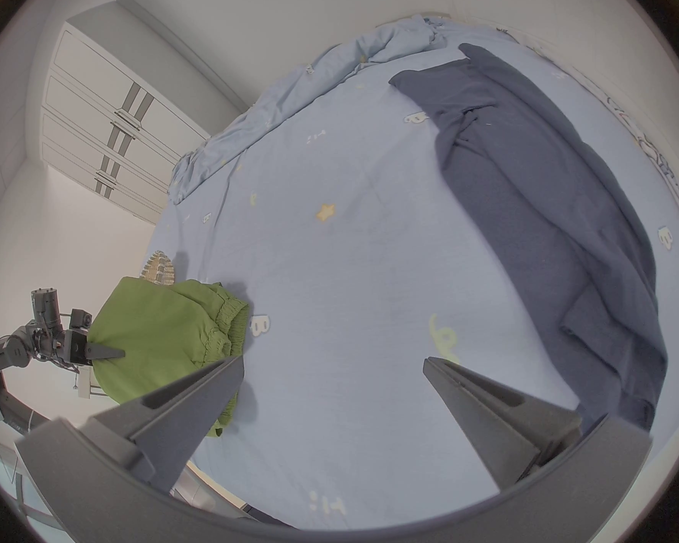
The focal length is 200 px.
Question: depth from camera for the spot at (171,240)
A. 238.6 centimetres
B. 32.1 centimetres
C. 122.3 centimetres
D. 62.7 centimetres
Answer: D. 62.7 centimetres

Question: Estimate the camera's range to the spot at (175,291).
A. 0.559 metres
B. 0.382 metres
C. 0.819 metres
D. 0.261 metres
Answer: D. 0.261 metres

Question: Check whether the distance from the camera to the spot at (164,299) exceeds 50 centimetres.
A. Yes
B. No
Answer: B. No

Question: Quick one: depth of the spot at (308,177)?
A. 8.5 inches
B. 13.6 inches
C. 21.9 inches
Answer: B. 13.6 inches

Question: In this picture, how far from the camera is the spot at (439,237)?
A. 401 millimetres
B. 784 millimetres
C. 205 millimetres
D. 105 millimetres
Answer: C. 205 millimetres

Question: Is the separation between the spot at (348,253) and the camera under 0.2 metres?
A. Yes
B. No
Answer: B. No

